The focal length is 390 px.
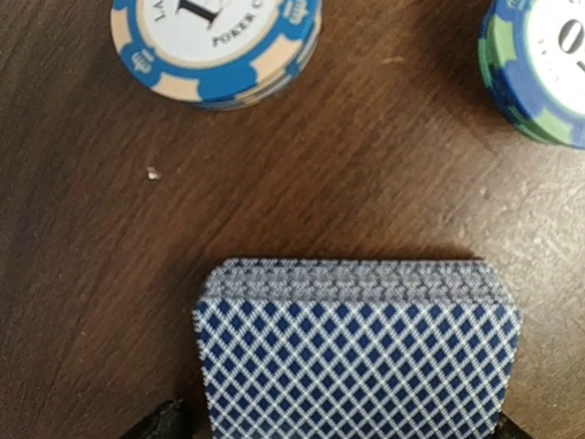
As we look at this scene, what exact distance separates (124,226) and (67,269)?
0.02 meters

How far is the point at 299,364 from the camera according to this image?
65 millimetres

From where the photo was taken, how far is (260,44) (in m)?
0.06

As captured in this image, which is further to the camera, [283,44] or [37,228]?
[37,228]

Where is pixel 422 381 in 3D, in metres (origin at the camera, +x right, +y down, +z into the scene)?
(0.023, 0.030, 0.064)

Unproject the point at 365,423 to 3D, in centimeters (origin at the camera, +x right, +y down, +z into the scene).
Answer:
(1.4, 3.9, 6.7)

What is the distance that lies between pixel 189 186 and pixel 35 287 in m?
0.06

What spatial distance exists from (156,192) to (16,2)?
0.07 m

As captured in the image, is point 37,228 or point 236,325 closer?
point 236,325

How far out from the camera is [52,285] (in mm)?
89

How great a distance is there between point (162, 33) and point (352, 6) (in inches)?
1.48

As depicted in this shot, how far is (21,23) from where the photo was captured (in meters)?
0.08

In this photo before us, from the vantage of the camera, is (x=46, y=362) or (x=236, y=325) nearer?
(x=236, y=325)

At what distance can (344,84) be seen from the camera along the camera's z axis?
0.07 m

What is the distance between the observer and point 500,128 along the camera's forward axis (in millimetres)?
72

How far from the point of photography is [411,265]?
0.248 ft

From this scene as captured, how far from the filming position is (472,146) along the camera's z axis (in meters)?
0.07

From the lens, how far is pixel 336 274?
0.07 meters

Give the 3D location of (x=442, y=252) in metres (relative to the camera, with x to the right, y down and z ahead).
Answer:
(0.032, 0.007, 0.078)
